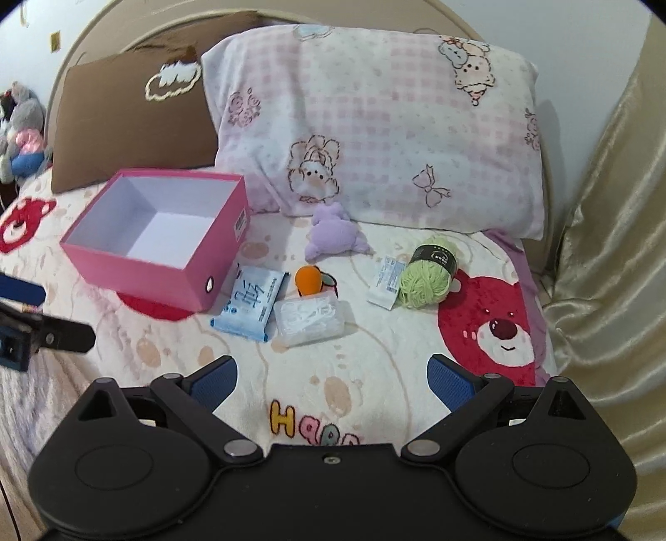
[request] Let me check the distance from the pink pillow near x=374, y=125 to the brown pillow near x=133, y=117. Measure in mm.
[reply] ~542 millimeters
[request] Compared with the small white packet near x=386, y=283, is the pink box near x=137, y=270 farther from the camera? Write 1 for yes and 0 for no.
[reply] 0
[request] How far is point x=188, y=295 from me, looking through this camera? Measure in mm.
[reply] ~391 millimeters
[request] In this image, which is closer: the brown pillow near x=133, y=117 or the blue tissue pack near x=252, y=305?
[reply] the blue tissue pack
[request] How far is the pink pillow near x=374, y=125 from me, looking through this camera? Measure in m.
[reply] ~0.478 meters
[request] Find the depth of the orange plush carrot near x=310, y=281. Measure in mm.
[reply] ~446 millimeters
